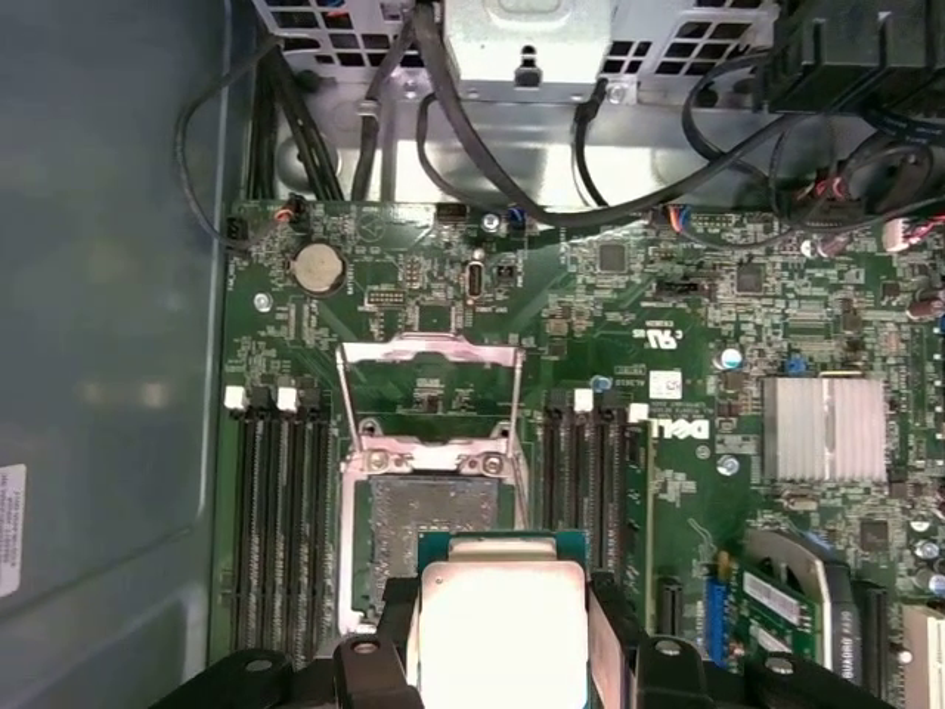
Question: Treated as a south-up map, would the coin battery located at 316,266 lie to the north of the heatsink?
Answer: No

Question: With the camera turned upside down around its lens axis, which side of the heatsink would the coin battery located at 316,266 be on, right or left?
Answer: Right

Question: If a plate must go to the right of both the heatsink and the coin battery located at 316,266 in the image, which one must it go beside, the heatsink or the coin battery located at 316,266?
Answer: The heatsink

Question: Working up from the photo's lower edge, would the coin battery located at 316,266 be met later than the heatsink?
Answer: Yes

